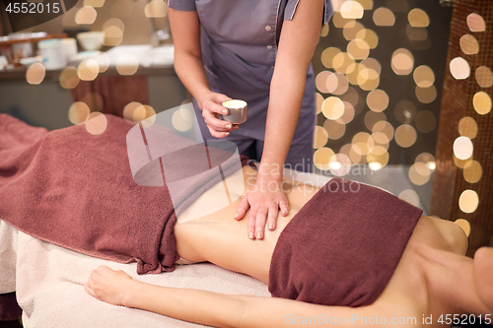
Q: Where along the depth axis is the spot at (63, 21), counting from the camera (m)?
A: 1.87 meters.
Q: dist the spot at (65, 158) to the white container at pixel (52, 53) (m)?
A: 0.67 meters.
Q: Please identify which of the spot at (119, 42) and the spot at (65, 158) is nearest the camera.
A: The spot at (65, 158).
Q: What's the camera's distance to the white container at pixel (52, 53) (m)?
A: 1.69 meters.
Q: depth from camera for the spot at (109, 215)
[m]
A: 1.04 meters.
